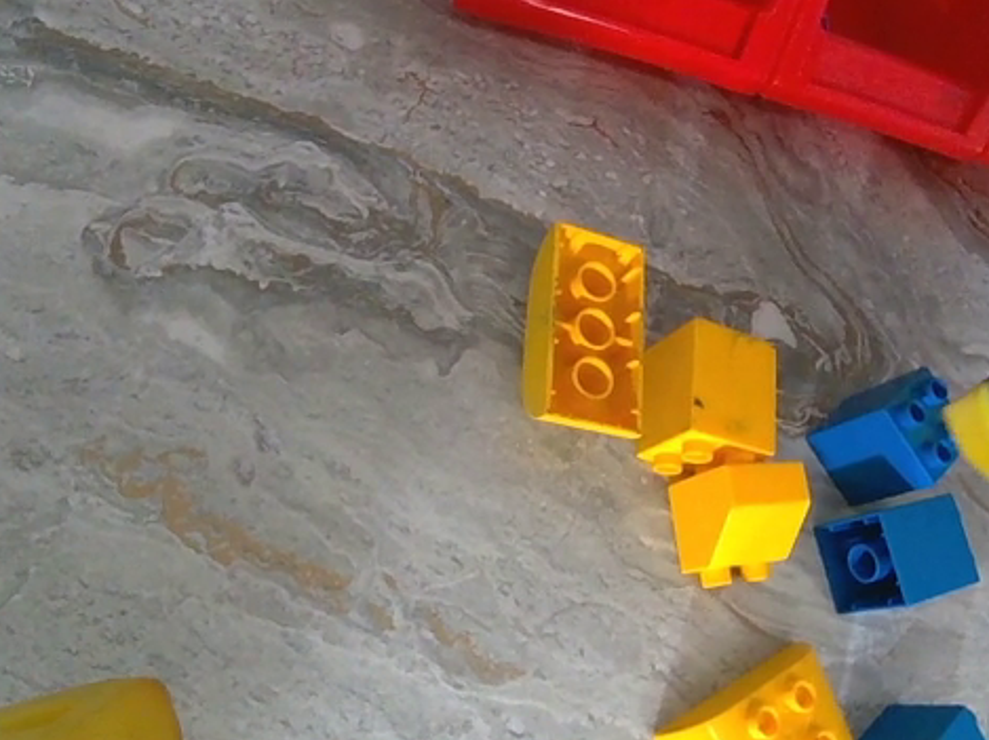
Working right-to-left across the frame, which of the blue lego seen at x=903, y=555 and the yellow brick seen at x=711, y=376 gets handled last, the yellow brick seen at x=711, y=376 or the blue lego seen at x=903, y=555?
The yellow brick.

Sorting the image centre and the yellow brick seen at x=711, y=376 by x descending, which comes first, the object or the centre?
The object.

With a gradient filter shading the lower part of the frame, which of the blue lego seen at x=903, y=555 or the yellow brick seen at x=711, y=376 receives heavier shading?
The blue lego.

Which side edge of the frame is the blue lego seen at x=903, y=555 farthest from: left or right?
Left.

